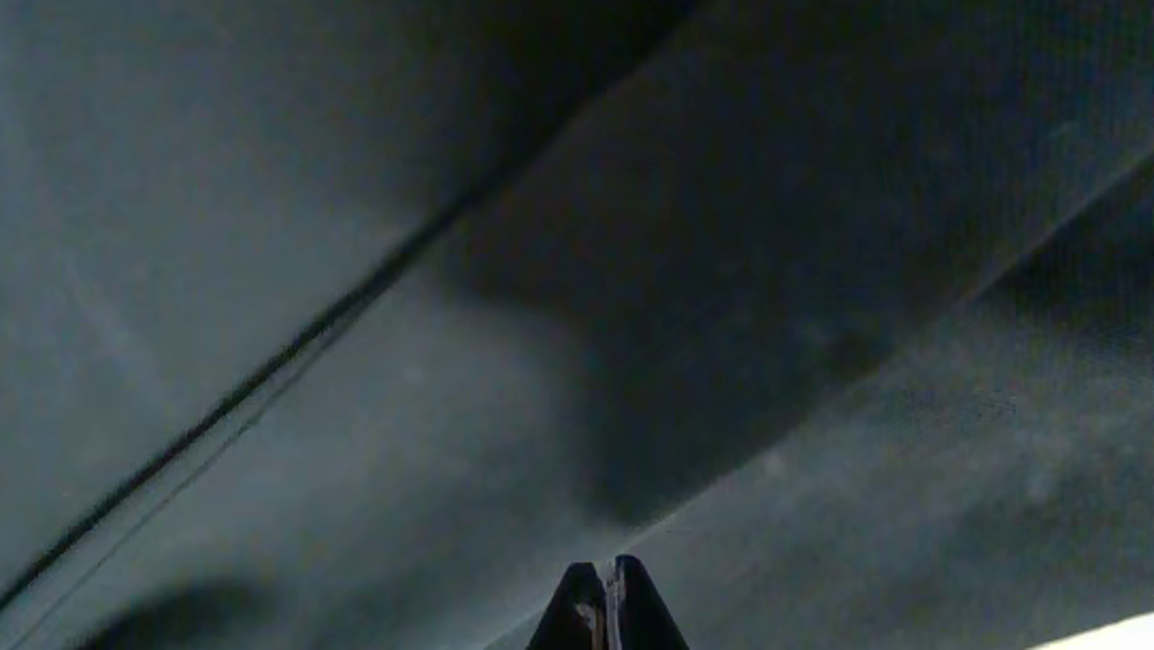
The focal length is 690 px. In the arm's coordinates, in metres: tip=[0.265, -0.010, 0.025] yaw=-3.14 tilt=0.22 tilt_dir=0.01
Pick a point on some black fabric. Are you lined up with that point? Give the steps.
Black fabric: pixel (652, 374)
Going straight down, the gripper lands at: (639, 483)
Error right in the picture ~ 0.001 m
Error up in the picture ~ 0.022 m
Picture right, in the arm's axes = (cos(yaw), sin(yaw)) = (cos(-3.14), sin(-3.14)) = (-1.000, -0.002)
Picture up, in the arm's axes = (-sin(yaw), cos(yaw)) = (0.002, -1.000)
Move = error right * picture right + error up * picture up = 0.001 * (-1.000, -0.002) + 0.022 * (0.002, -1.000) = (-0.001, -0.022) m
Target = tip + move = (0.265, -0.010) + (-0.001, -0.022) = (0.264, -0.032) m
Distance to move = sqrt((-0.001)**2 + (-0.022)**2) = 0.022 m
Lined up (within 0.02 m)? 0.022 >= 0.02, so no
